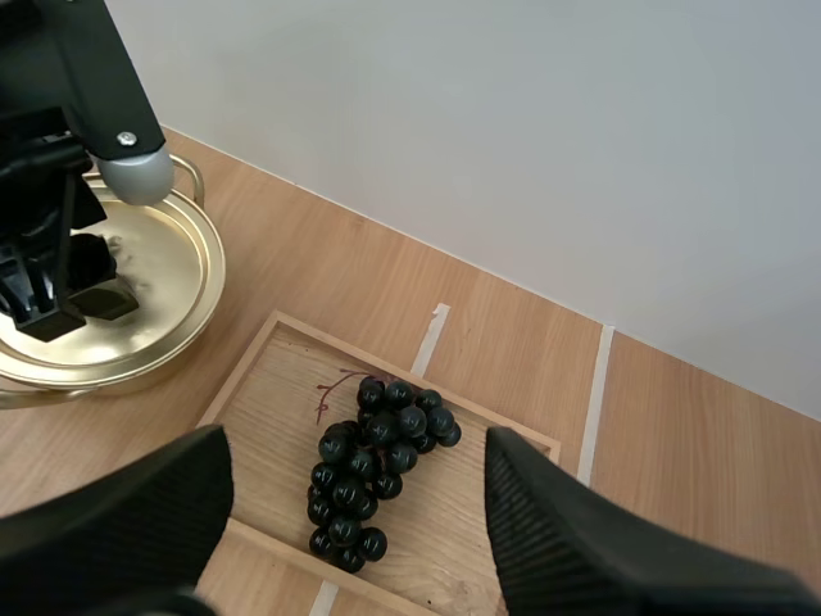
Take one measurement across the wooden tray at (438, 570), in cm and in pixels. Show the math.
Actual span ≈ 15.7 cm
Edge pixels: (321, 575), (414, 376)
Span in the image = √((414 - 321)² + (575 - 376)²) = 220 px
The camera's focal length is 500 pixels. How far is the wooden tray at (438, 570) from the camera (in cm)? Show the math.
Distance = focal length × actual span / span in the image = 500 × 15.7 / 220 = 35.7 cm
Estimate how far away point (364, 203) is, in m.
0.494
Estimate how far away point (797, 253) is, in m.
0.367
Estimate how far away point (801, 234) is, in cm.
35.4
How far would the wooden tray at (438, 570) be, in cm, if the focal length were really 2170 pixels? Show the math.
Distance = focal length × actual span / span in the image = 2170 × 15.7 / 220 = 154.9 cm
